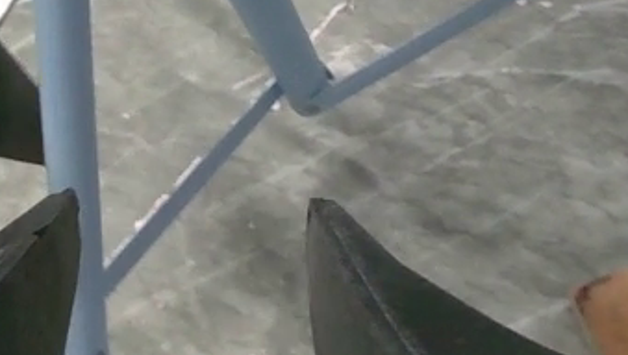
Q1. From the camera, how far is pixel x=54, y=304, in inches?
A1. Around 4.9 in.

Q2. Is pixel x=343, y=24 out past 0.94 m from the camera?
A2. No.

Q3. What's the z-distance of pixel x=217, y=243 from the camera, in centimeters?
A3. Around 36.1 cm.

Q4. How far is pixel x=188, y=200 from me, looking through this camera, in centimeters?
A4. Around 36.5 cm.

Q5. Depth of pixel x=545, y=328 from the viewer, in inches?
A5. Around 12.5 in.

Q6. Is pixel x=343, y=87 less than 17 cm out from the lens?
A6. No.

